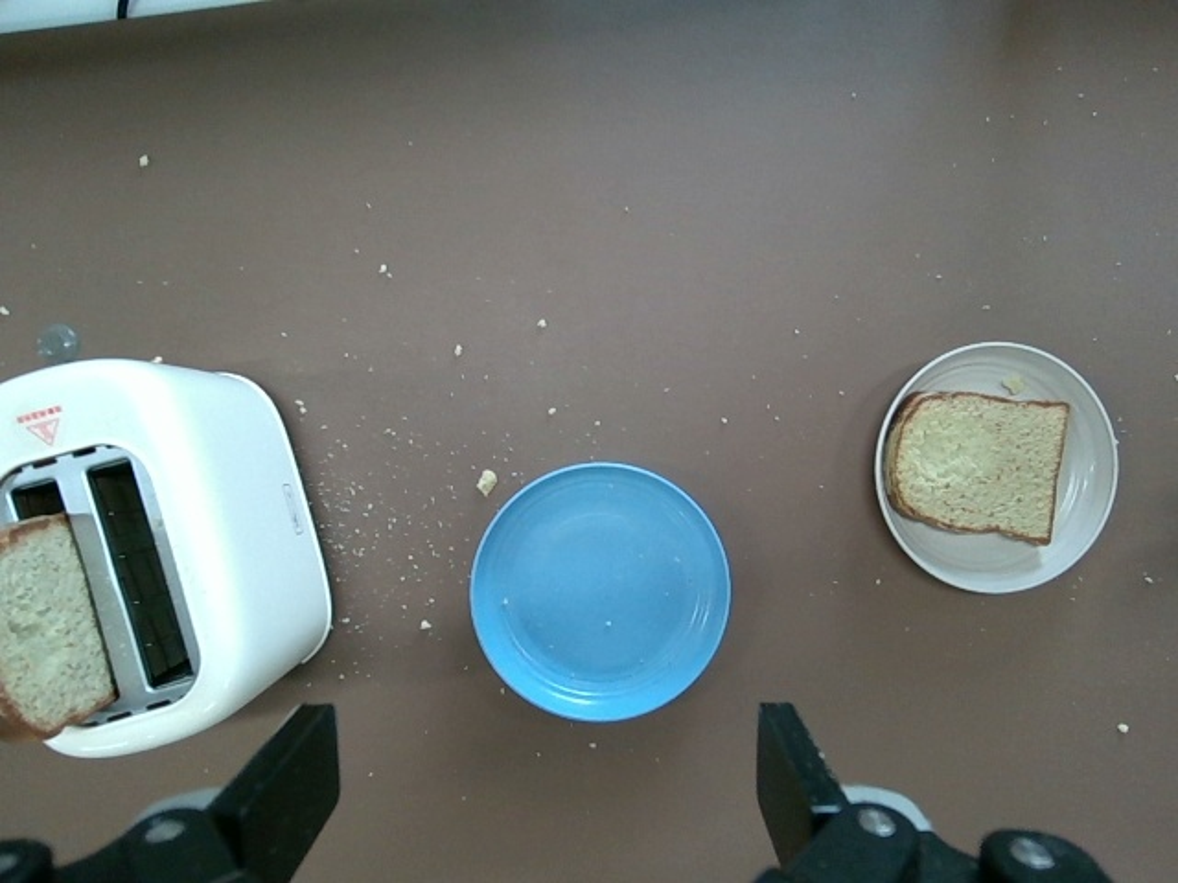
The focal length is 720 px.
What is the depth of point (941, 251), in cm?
57.6
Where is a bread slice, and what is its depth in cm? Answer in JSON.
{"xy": [970, 458], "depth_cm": 55.4}
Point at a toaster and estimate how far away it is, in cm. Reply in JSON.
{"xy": [166, 460], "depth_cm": 39.2}
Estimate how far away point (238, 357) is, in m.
0.551
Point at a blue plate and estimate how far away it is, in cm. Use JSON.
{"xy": [599, 580], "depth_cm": 56.0}
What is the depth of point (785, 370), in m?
0.571
